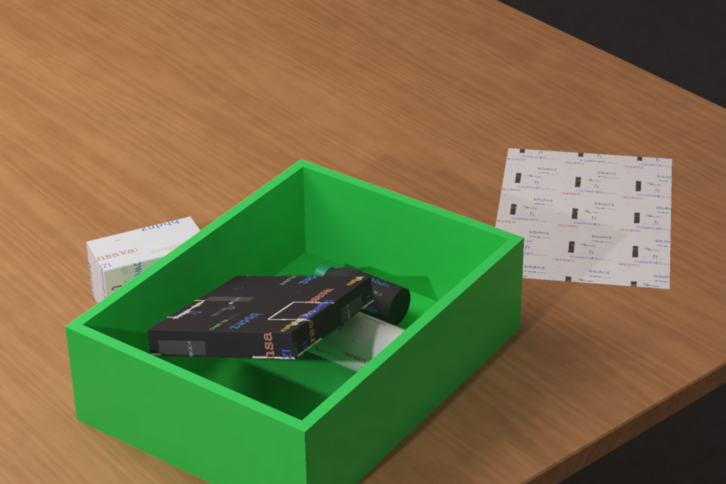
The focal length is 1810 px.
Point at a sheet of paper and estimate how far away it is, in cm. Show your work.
Position in the image: (589, 216)
Opposite edges: (498, 212), (670, 223)
Apparent size = sqrt((670 - 498)**2 + (223 - 212)**2) = 172 px
Real size ~ 20.9 cm
Distance = focal length * real size / apparent size = 1810 * 20.9 / 172 = 219.9 cm
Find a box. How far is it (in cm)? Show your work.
Position in the image: (261, 317)
Opposite edges: (166, 318), (350, 318)
Apparent size = 350 - 166 = 184 px
Real size ~ 18.9 cm
Distance = focal length * real size / apparent size = 1810 * 18.9 / 184 = 185.9 cm
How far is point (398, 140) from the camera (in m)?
2.371
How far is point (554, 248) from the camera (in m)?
2.150
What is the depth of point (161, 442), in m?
1.818
